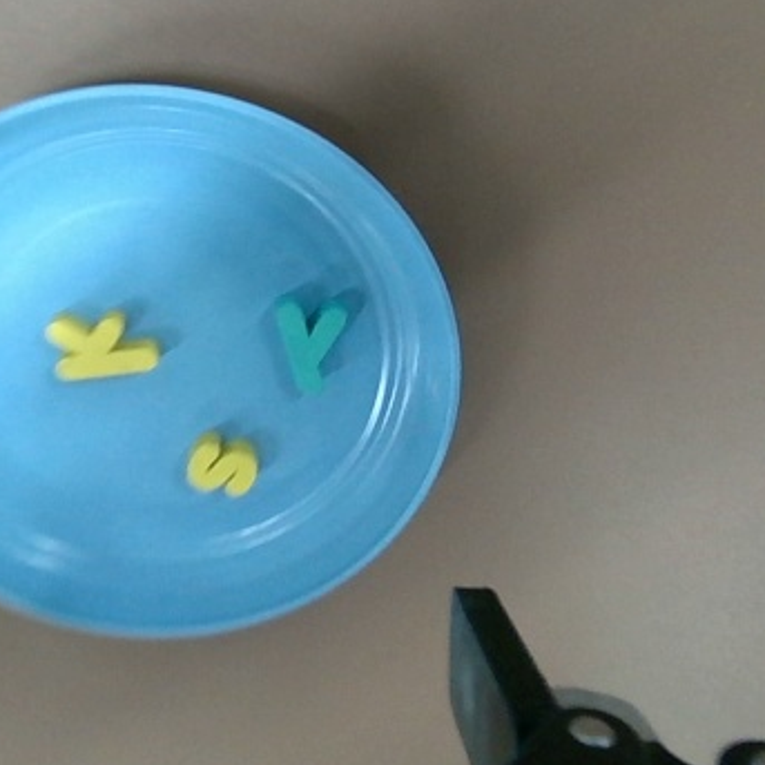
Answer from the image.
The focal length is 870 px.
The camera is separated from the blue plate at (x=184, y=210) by 272mm.
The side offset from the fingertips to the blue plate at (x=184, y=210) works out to 13mm to the left.
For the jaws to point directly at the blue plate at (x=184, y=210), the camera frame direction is up.
